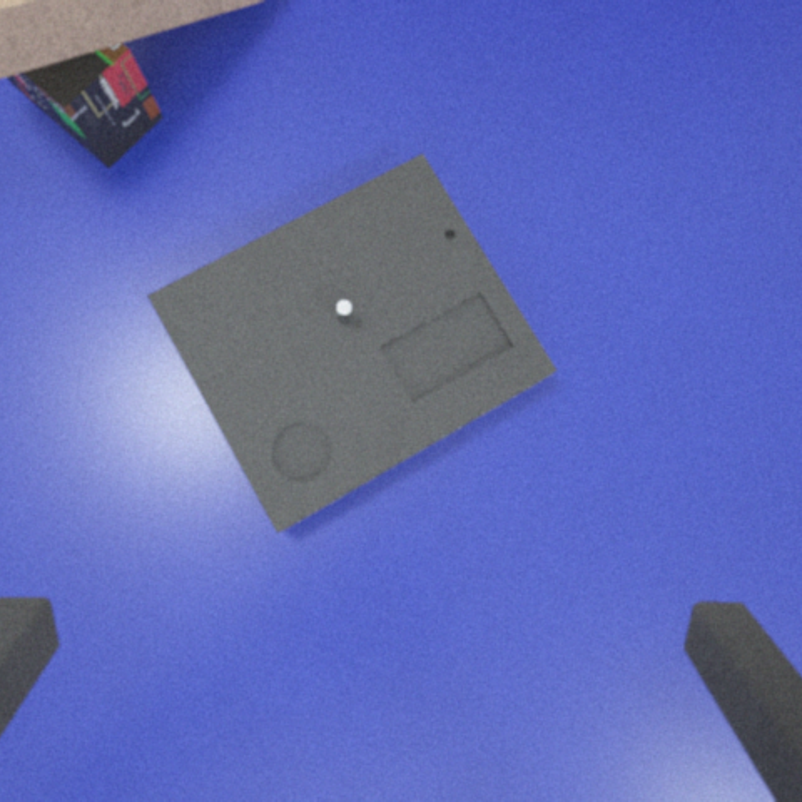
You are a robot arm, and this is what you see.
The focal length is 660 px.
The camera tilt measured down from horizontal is 80°.
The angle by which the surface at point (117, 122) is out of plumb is 0°.
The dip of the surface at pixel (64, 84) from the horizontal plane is 0°.
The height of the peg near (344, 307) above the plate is 2cm.
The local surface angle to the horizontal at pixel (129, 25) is 90°.
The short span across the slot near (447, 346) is 3cm.
